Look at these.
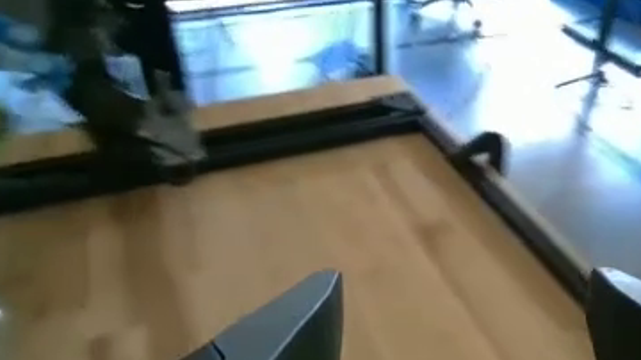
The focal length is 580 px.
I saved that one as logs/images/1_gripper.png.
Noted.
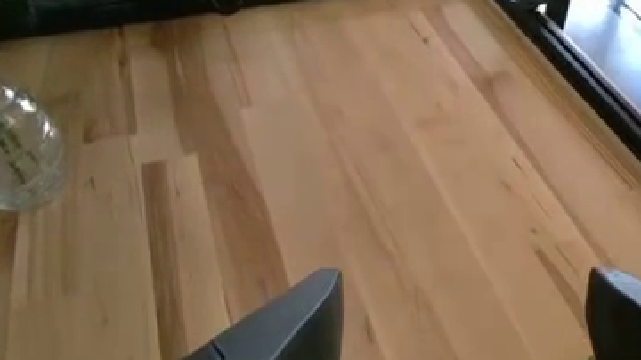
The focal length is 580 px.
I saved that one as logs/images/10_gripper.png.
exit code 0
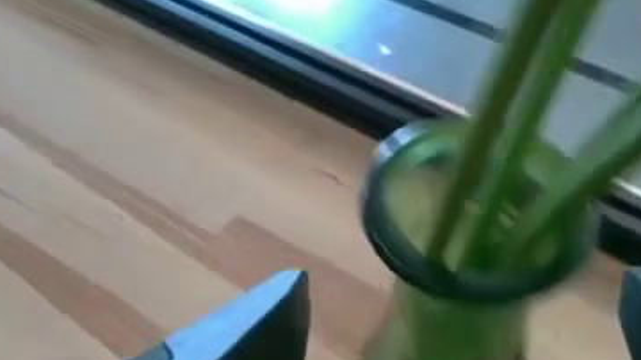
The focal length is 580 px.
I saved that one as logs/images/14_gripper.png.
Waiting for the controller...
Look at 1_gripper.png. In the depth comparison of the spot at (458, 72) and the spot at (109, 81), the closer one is the spot at (109, 81).
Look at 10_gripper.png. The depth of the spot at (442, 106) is 53.7cm.
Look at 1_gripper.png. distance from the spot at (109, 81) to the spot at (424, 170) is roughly 35.9cm
